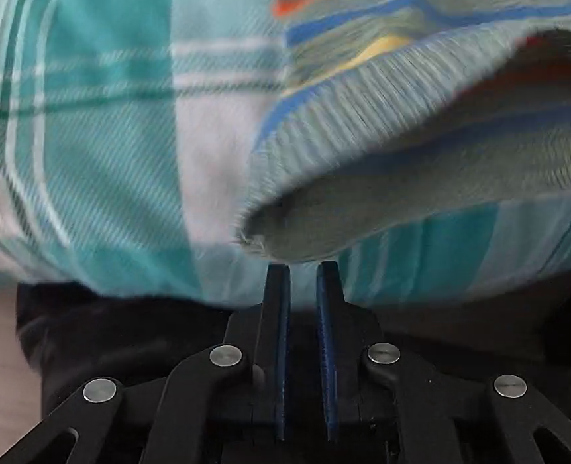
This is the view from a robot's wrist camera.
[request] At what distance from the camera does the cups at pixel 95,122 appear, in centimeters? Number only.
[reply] Not in this picture.
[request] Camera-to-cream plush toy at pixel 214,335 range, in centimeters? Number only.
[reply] Not visible.
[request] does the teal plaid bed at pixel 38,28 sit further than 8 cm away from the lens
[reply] Yep.
